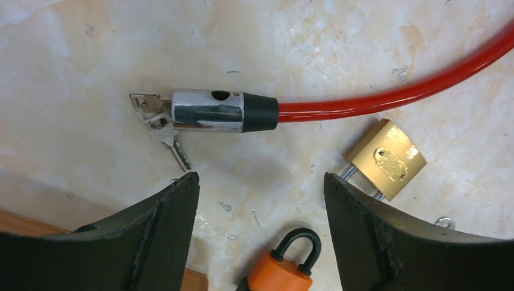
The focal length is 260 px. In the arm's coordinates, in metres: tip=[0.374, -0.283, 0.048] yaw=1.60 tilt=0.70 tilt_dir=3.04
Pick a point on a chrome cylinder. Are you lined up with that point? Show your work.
Chrome cylinder: at (208, 110)
Spot straight below the gripper: (256, 164)
Gap right in the image ≈ -0.029 m
Gap up in the image ≈ 0.039 m
Image right, in the arm's axes = (cos(yaw), sin(yaw)) = (cos(1.60), sin(1.60)) = (-0.029, 1.000)
Image up, in the arm's axes = (-sin(yaw), cos(yaw)) = (-1.000, -0.029)
Move = gap right × image right + gap up × image up = -0.029 × (-0.029, 1.000) + 0.039 × (-1.000, -0.029) = (-0.038, -0.030) m
Goal = tip + move = (0.374, -0.283) + (-0.038, -0.030) = (0.336, -0.313) m
Length of the move = √((-0.038)² + (-0.030)²) = 0.048 m
Lined up (within 0.02 m)? 0.048 ≥ 0.02, so no
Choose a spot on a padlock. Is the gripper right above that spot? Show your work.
Padlock: at (277, 275)
Spot straight below the gripper: (256, 164)
Gap right in the image ≈ 0.013 m
Gap up in the image ≈ -0.076 m
Image right, in the arm's axes = (cos(yaw), sin(yaw)) = (cos(1.60), sin(1.60)) = (-0.029, 1.000)
Image up, in the arm's axes = (-sin(yaw), cos(yaw)) = (-1.000, -0.029)
Move = gap right × image right + gap up × image up = 0.013 × (-0.029, 1.000) + (-0.076) × (-1.000, -0.029) = (0.076, 0.015) m
Goal = tip + move = (0.374, -0.283) + (0.076, 0.015) = (0.450, -0.268) m
Length of the move = √(0.076² + 0.015²) = 0.077 m
Lined up (within 0.02 m)? 0.077 ≥ 0.02, so no
